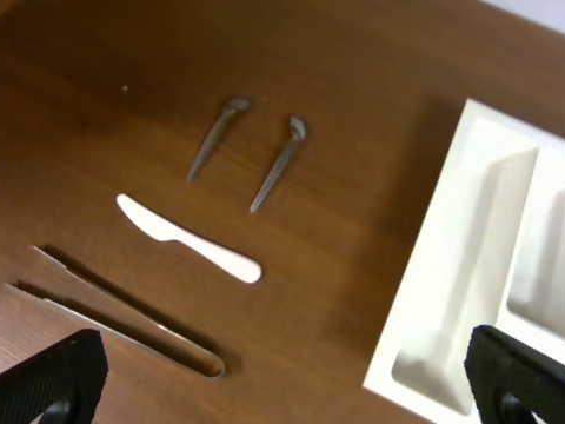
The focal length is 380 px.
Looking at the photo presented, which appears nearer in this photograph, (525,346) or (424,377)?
(525,346)

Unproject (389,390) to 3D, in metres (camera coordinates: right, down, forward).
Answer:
(0.088, 0.147, 0.312)

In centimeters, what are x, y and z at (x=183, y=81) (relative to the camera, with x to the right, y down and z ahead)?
(-12.3, -16.1, 47.5)

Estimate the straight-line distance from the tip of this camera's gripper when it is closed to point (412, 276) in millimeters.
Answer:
281

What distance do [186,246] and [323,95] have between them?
250 mm

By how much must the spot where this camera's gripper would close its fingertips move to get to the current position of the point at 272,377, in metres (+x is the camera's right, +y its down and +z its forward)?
(-0.010, 0.120, 0.259)

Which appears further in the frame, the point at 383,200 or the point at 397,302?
the point at 383,200

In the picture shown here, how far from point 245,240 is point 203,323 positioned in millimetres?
92

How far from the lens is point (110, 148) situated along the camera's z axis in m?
0.43

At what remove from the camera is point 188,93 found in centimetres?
46.9

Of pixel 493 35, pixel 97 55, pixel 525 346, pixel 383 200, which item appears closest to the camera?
pixel 525 346

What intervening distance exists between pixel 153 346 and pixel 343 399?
18.3 cm

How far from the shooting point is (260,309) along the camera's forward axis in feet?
1.24

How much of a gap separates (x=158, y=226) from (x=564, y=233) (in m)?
0.45

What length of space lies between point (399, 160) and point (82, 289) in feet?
1.21

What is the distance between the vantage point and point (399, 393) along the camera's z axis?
1.023ft

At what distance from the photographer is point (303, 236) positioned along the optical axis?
1.337 ft

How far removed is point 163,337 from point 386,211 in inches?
10.46

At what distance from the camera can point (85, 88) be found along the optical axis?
46.2 cm

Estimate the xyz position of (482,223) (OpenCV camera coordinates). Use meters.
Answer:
(0.225, 0.013, 0.425)

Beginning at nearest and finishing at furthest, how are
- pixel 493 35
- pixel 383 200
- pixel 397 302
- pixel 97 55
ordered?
1. pixel 397 302
2. pixel 383 200
3. pixel 97 55
4. pixel 493 35

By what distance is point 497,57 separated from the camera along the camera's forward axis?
0.52 m

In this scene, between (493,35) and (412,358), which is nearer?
(412,358)

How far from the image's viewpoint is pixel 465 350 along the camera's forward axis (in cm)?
35.5

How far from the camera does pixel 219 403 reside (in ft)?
1.13

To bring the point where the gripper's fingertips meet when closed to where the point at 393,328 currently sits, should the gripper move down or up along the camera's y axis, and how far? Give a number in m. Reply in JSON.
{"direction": "down", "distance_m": 0.068}

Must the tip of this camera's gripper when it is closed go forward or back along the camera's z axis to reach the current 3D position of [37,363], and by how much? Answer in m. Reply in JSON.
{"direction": "back", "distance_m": 0.021}
